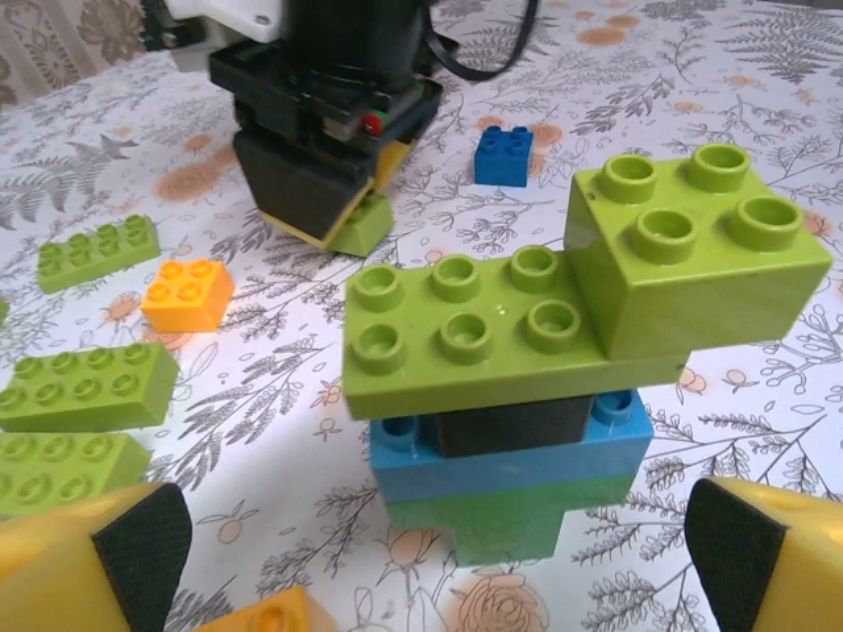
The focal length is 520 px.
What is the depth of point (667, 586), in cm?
15.9
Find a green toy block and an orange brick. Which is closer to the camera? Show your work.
Green toy block: at (692, 260), depth ≈ 7.8 cm
Orange brick: at (186, 302), depth ≈ 24.1 cm
Depths: 7.8 < 24.1
Answer: green toy block
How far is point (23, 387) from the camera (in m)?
0.215
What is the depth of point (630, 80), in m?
0.387
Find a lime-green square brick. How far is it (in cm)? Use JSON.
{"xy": [50, 470], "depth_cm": 18.7}
